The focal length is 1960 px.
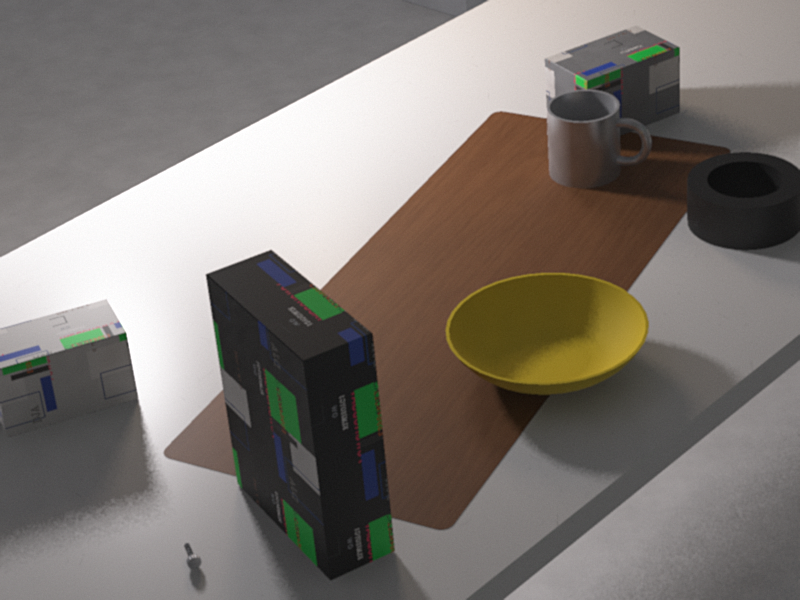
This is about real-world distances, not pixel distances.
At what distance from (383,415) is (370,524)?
0.204 meters

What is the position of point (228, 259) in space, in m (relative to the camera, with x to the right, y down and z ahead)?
(-0.175, -0.041, 1.993)

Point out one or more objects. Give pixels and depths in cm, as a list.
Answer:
- bolt (192, 558): 157.6 cm
- box (303, 411): 147.7 cm

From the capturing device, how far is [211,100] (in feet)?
12.889

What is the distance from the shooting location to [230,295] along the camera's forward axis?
5.013ft

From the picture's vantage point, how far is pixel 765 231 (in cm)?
192.0

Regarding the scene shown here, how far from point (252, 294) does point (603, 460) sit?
0.348 m

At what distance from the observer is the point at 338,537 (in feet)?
5.049

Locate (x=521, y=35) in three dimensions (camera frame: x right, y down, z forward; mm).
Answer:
(149, -324, 2393)

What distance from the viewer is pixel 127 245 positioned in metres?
2.033

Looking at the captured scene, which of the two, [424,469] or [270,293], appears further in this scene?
[424,469]

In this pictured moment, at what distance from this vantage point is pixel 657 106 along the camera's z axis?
7.098 feet

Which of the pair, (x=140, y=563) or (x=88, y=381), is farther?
(x=88, y=381)

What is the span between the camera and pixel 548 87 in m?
2.160

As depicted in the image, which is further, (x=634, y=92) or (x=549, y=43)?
(x=549, y=43)

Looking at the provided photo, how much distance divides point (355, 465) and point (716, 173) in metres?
0.640

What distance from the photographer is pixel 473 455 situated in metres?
1.681

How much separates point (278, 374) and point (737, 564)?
127.9 centimetres
